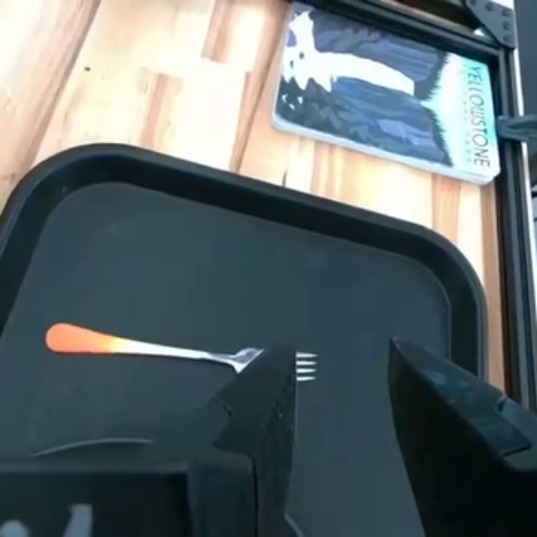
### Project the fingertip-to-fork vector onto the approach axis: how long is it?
17.9 cm

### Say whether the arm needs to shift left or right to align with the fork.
left

